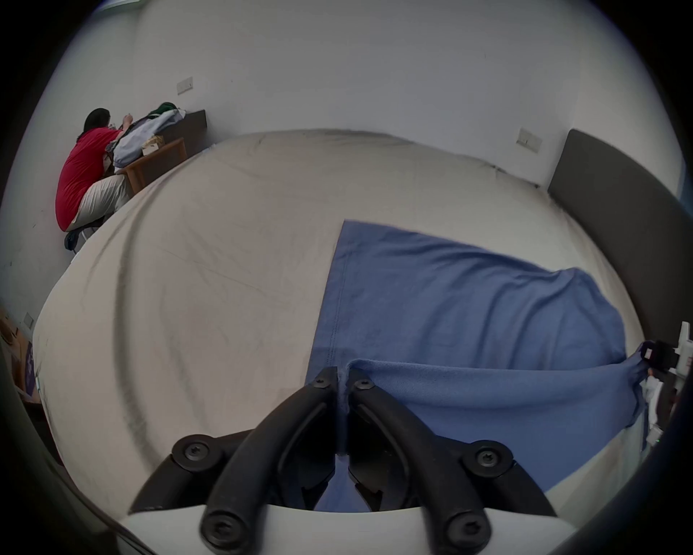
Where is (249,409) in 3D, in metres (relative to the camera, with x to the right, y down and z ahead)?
(-0.080, 0.108, 0.135)

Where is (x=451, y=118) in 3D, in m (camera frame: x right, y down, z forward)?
(0.536, -0.824, 0.754)

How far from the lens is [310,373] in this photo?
0.163 m

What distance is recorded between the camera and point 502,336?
0.188 metres

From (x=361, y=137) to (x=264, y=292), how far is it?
0.915m

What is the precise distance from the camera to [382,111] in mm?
816

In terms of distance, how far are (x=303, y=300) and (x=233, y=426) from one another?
5.55 inches

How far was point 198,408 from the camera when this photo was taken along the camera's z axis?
12.6cm

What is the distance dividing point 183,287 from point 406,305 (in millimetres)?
276

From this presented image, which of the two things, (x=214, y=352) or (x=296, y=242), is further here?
(x=296, y=242)

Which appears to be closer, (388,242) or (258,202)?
(388,242)

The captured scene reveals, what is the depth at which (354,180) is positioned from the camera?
0.438 metres

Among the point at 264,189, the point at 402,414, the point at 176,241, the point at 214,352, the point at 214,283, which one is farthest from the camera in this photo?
the point at 264,189

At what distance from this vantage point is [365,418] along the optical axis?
0.070m

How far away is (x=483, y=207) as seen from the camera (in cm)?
41.8

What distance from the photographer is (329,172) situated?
18.43 inches

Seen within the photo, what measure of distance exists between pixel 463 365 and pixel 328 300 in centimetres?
15.3

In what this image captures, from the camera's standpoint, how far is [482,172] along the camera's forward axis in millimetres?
678

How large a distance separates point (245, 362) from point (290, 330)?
0.054m

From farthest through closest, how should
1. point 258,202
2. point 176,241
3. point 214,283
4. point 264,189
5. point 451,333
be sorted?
point 264,189
point 258,202
point 176,241
point 214,283
point 451,333

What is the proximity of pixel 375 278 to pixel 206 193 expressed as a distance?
17.54 inches

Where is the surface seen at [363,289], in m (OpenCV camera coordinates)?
(0.018, 0.012, 0.227)

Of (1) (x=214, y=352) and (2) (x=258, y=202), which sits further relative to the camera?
(2) (x=258, y=202)
